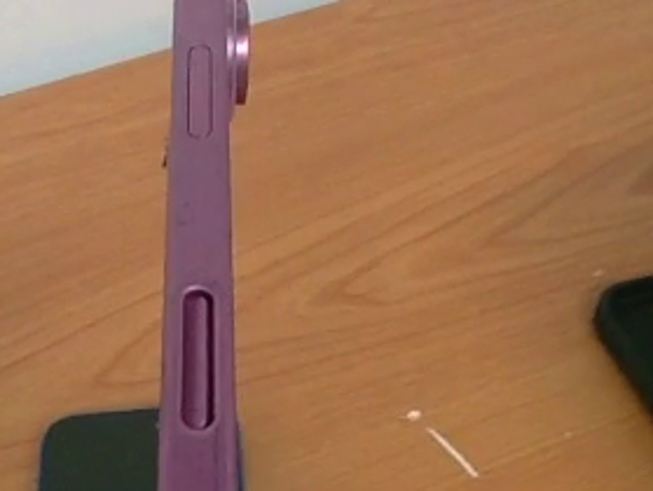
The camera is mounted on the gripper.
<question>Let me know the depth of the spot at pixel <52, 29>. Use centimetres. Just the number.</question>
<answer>46.4</answer>
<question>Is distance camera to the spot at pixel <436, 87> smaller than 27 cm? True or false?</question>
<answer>false</answer>
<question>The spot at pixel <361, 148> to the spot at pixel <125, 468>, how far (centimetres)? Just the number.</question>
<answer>19.8</answer>
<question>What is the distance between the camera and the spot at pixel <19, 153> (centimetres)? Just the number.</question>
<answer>43.2</answer>
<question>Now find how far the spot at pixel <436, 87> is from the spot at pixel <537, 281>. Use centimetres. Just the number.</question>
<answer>13.0</answer>
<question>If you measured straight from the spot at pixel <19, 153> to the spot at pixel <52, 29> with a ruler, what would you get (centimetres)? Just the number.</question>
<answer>7.4</answer>
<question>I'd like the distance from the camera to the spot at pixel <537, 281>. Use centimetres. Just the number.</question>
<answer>37.7</answer>
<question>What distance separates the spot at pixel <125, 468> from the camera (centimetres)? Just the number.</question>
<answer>30.1</answer>
